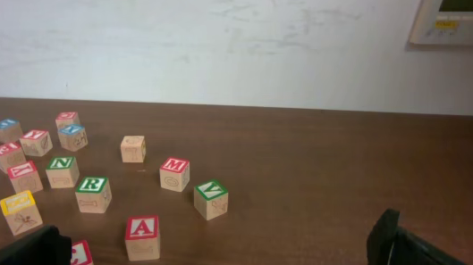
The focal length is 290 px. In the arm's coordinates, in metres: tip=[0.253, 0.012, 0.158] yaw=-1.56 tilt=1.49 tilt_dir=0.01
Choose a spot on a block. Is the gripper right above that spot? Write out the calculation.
Block: at (19, 206)
Where the gripper would land: below the image
Gap right in the image ~ -0.199 m
Gap up in the image ~ 0.166 m
Image right, in the arm's axes = (cos(yaw), sin(yaw)) = (cos(-1.56), sin(-1.56)) = (0.011, -1.000)
Image up, in the arm's axes = (-sin(yaw), cos(yaw)) = (1.000, 0.011)
Move = gap right * image right + gap up * image up = -0.199 * (0.011, -1.000) + 0.166 * (1.000, 0.011) = (0.164, 0.201) m
Goal = tip + move = (0.253, 0.012) + (0.164, 0.201) = (0.417, 0.213) m
Distance to move = sqrt(0.164**2 + 0.201**2) = 0.259 m
Lined up (within 0.02 m)? 0.259 >= 0.02, so no
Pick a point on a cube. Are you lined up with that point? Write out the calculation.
Cube: at (211, 193)
Where the gripper would land: below the image
Gap right in the image ~ 0.007 m
Gap up in the image ~ 0.191 m
Image right, in the arm's axes = (cos(yaw), sin(yaw)) = (cos(-1.56), sin(-1.56)) = (0.011, -1.000)
Image up, in the arm's axes = (-sin(yaw), cos(yaw)) = (1.000, 0.011)
Move = gap right * image right + gap up * image up = 0.007 * (0.011, -1.000) + 0.191 * (1.000, 0.011) = (0.191, -0.005) m
Goal = tip + move = (0.253, 0.012) + (0.191, -0.005) = (0.444, 0.007) m
Distance to move = sqrt(0.191**2 + (-0.005)**2) = 0.191 m
Lined up (within 0.02 m)? 0.191 >= 0.02, so no
